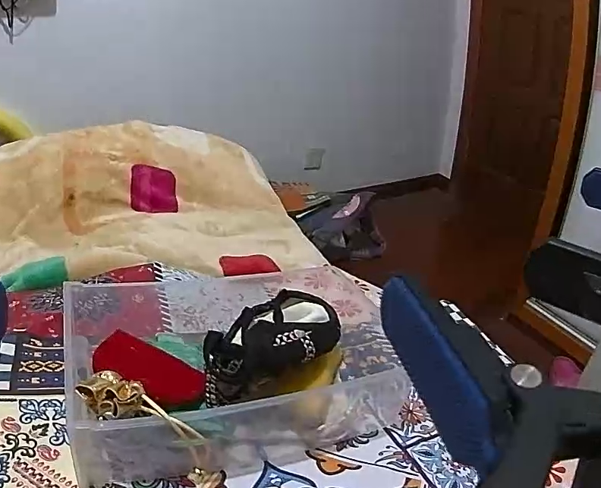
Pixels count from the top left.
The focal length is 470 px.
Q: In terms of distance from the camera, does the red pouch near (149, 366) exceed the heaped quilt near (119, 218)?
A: Nope.
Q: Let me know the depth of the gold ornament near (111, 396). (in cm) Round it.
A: 25 centimetres.
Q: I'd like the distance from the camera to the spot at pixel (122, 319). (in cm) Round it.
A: 39 centimetres.
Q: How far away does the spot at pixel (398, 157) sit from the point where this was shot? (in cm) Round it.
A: 228 centimetres.
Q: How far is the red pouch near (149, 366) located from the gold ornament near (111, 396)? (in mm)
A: 43 millimetres.
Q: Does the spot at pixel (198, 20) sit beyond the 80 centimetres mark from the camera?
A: Yep.
